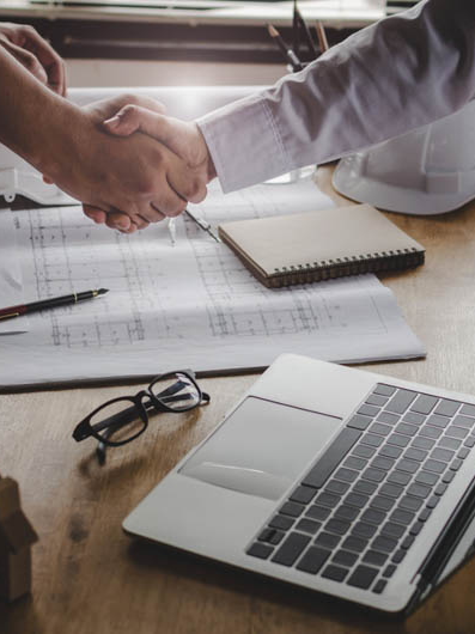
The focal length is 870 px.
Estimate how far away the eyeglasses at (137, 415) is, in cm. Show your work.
Opposite edges: (75, 441), (193, 373)
Actual size parallel to the image plane: about 13.4 cm
Size in the image = sqrt((193 - 75)^2 + (441 - 373)^2) = 136 px
Distance = focal length * actual size / size in the image = 870 * 13.4 / 136 = 85.7 cm
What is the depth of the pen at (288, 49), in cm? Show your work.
Opposite edges: (268, 25), (300, 70)
Actual size parallel to the image plane: about 8.6 cm
Size in the image = sqrt((300 - 268)^2 + (70 - 25)^2) = 55 px
Distance = focal length * actual size / size in the image = 870 * 8.6 / 55 = 136.0 cm
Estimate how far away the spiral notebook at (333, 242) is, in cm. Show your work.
Opposite edges: (239, 260), (412, 238)
Actual size parallel to the image plane: about 22.8 cm
Size in the image = sqrt((412 - 239)^2 + (260 - 238)^2) = 174 px
Distance = focal length * actual size / size in the image = 870 * 22.8 / 174 = 114.0 cm
